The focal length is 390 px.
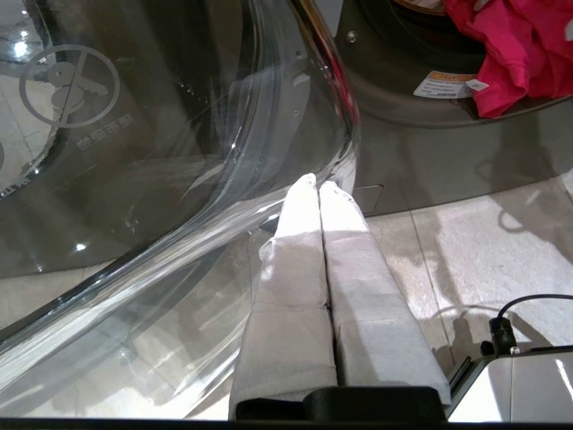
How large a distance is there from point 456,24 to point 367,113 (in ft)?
0.555

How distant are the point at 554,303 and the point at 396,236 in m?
0.318

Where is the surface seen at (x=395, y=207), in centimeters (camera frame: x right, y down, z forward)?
(21.9, -1.5, 77.7)

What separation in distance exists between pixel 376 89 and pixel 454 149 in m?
0.198

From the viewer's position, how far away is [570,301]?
73.1 centimetres

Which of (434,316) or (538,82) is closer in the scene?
(538,82)

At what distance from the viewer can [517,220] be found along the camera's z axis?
809 millimetres

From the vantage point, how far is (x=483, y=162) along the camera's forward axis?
663 mm

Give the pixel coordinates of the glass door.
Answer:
(78,150)

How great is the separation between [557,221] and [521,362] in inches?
19.09

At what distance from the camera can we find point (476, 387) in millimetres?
440

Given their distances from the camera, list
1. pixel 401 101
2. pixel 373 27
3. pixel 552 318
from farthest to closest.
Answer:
1. pixel 552 318
2. pixel 401 101
3. pixel 373 27

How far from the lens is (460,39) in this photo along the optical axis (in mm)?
483

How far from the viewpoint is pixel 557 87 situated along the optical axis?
0.487 m

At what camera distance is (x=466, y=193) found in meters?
0.787

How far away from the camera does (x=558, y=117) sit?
58.0 centimetres

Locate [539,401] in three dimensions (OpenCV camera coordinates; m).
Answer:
(0.287, 0.211, 0.431)

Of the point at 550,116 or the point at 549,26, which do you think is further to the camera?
the point at 550,116
